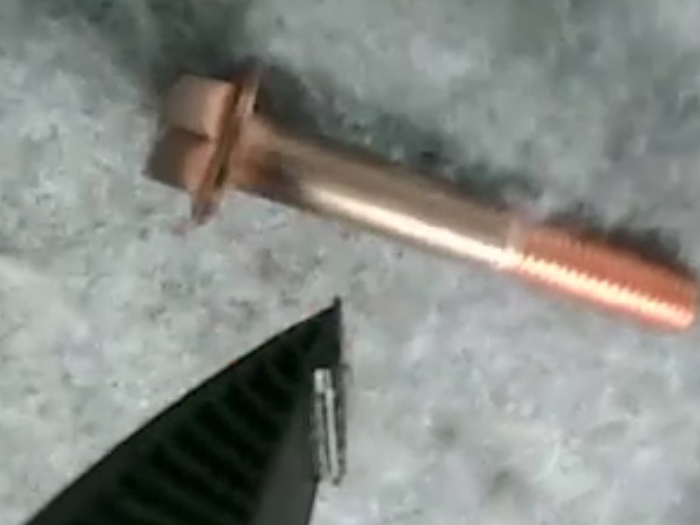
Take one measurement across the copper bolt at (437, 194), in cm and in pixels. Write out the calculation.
Physical span ~ 6.4 cm
Endpoints: (159, 130), (627, 239)
Span in pixels = sqrt((627 - 159)**2 + (239 - 130)**2) = 481 px
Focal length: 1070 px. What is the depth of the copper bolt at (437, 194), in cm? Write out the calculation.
Distance = focal length * physical span / span in pixels = 1070 * 6.4 / 481 = 14.2 cm
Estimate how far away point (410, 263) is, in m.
0.144
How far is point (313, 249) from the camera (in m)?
0.143
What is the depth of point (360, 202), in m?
0.134
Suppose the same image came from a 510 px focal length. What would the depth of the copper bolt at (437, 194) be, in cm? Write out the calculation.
Distance = focal length * physical span / span in pixels = 510 * 6.4 / 481 = 6.8 cm
